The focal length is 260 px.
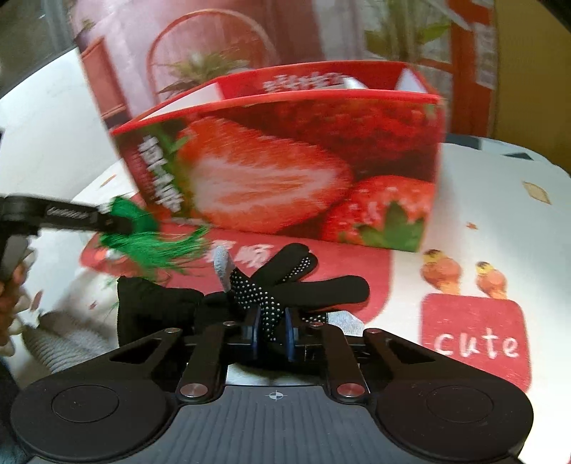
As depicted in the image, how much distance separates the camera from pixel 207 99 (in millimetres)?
362

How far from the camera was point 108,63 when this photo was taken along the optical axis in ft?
1.963

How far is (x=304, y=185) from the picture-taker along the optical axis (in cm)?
19.7

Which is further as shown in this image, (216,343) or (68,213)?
(68,213)

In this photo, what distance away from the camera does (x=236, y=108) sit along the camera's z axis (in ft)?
0.555

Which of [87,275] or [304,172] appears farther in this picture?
[87,275]

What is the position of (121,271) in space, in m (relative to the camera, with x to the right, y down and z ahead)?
(-0.167, 0.025, 0.260)

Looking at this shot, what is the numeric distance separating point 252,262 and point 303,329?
13.8 centimetres

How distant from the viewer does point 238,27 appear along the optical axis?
461 millimetres

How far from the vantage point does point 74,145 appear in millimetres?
888

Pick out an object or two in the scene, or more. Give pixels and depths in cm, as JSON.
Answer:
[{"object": "black glove", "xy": [285, 285], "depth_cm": 16.6}, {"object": "strawberry box", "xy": [285, 167], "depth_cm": 19.2}, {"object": "tablecloth", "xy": [492, 221], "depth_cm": 20.4}]

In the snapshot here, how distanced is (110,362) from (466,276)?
0.754 feet

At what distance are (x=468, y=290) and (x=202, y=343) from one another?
0.630 ft

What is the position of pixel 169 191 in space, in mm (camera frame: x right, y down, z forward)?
(-108, -61, 261)

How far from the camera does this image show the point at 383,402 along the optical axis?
0.049 meters

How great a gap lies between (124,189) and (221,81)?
0.255 meters

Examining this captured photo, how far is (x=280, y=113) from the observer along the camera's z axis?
0.527ft

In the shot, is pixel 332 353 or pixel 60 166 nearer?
pixel 332 353
